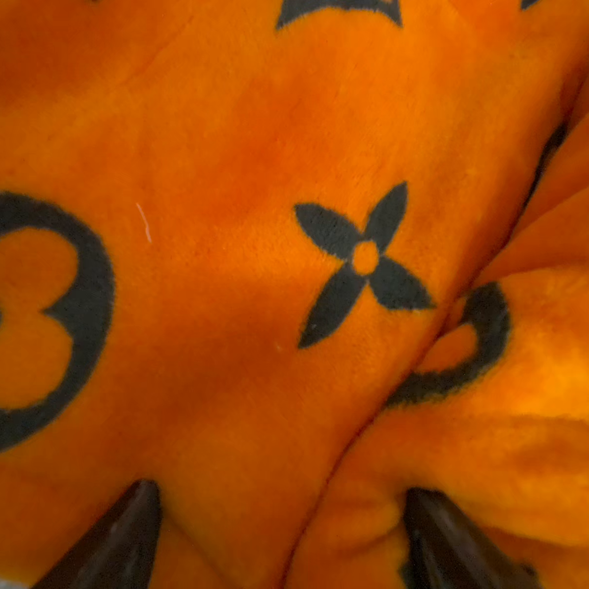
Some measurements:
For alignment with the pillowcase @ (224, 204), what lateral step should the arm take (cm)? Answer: 1.7 left
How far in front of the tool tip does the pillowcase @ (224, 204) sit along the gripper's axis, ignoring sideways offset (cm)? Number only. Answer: 3.4
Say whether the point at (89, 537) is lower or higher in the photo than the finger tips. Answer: lower
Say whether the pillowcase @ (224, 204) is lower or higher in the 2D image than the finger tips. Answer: higher
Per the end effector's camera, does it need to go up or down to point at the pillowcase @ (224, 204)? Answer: up
